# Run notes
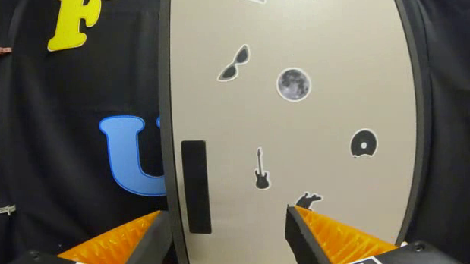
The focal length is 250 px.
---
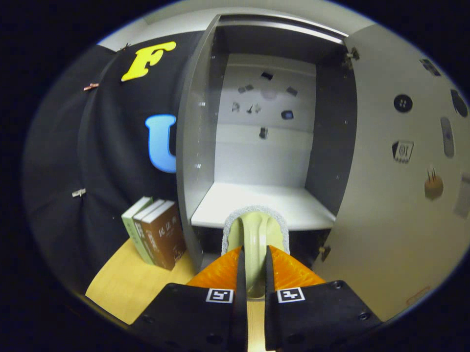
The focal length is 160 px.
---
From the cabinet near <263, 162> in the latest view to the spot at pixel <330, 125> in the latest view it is 27.3 cm.
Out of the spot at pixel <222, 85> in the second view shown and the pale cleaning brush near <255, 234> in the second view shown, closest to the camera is the pale cleaning brush near <255, 234> in the second view shown.
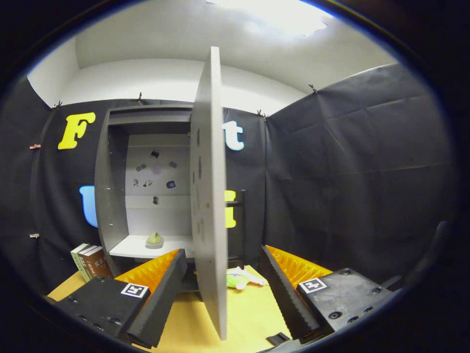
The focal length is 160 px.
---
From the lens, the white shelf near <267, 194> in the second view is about 49.1 cm away.
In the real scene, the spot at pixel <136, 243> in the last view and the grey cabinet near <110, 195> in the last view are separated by 26.7 cm, point to point.
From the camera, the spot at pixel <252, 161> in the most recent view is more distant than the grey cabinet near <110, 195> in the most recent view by 78.5 cm.
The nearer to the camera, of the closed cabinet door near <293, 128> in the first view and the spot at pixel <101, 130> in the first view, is the closed cabinet door near <293, 128> in the first view.
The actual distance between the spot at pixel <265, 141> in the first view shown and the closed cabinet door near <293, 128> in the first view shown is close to 4.3 cm.
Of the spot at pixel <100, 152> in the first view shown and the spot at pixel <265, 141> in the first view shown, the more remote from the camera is the spot at pixel <100, 152> in the first view shown.
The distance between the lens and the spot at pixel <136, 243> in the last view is 55.1 cm.
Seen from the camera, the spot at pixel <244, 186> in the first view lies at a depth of 33.6 cm.
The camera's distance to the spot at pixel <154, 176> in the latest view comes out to 75.2 cm.
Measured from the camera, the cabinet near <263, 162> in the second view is 56.3 cm away.
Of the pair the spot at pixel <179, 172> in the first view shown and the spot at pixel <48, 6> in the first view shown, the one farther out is the spot at pixel <48, 6> in the first view shown.
